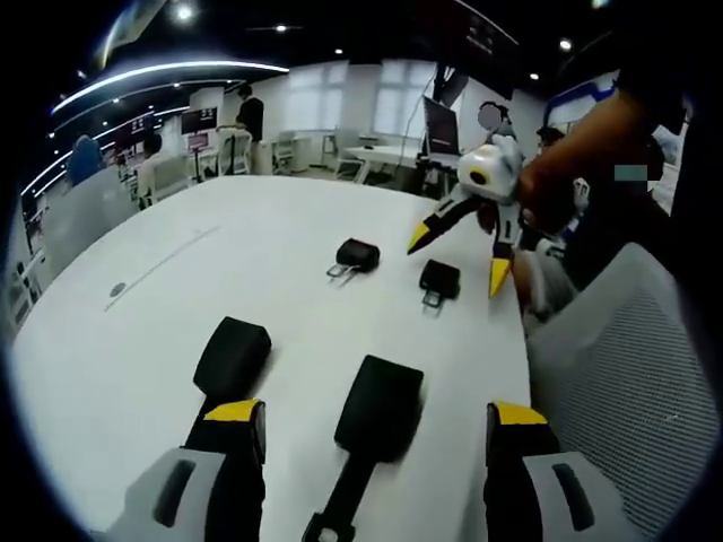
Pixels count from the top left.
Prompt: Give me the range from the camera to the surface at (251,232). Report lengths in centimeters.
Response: Around 37.8cm

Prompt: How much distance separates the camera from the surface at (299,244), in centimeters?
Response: Around 35.4cm

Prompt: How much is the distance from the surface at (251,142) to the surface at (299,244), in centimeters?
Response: Around 271.8cm

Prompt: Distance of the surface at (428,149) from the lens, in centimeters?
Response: Around 68.3cm

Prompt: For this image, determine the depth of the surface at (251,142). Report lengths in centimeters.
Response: Around 213.7cm

